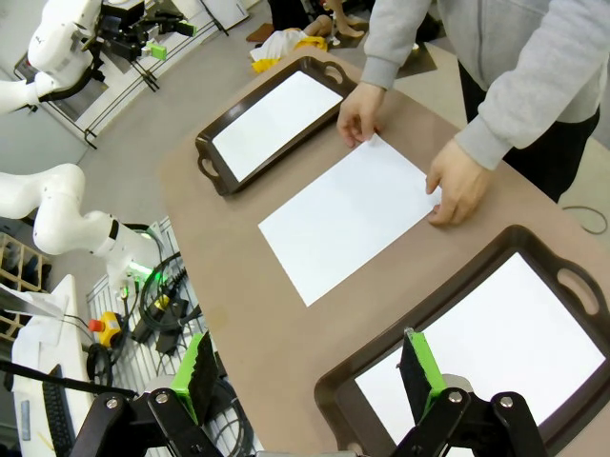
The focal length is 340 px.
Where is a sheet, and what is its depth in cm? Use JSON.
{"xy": [369, 199], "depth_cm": 58.9}
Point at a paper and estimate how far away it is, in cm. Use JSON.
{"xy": [299, 100], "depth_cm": 79.2}
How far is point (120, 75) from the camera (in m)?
3.394
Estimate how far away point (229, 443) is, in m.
0.634
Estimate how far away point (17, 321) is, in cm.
207.6
